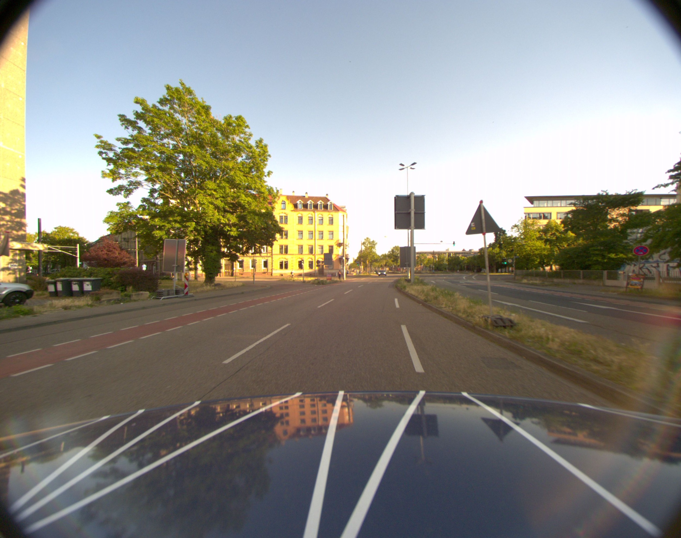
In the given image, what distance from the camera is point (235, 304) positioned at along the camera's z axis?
41.2 ft

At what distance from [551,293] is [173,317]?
21.6 metres

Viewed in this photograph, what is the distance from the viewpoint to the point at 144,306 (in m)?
11.9

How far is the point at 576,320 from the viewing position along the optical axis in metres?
7.58

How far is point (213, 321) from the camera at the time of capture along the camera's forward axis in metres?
8.37

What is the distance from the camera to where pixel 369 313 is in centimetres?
903

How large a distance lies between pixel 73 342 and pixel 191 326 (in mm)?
2626

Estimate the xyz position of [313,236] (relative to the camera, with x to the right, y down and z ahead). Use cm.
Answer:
(-660, -816, 5564)

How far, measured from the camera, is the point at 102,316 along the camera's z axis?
951 cm

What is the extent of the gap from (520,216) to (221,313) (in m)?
43.3

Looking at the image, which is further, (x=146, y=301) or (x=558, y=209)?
(x=558, y=209)

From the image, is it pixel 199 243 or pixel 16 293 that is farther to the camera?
pixel 199 243

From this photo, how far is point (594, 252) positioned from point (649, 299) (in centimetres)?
1156

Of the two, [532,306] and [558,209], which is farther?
[558,209]

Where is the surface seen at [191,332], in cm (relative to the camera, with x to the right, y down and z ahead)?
(-435, 175, 691)

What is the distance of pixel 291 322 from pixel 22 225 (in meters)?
33.8

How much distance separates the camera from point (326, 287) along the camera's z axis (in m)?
23.5

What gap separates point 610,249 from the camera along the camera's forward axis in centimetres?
2180

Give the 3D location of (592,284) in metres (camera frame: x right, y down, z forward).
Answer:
(22.55, 1.16, 21.56)

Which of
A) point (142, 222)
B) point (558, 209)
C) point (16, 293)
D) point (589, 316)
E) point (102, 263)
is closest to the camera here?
point (589, 316)

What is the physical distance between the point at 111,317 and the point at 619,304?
73.2ft

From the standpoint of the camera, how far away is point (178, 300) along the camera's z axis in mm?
13990

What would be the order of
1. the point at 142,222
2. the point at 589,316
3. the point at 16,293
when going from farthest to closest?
the point at 142,222 > the point at 16,293 > the point at 589,316
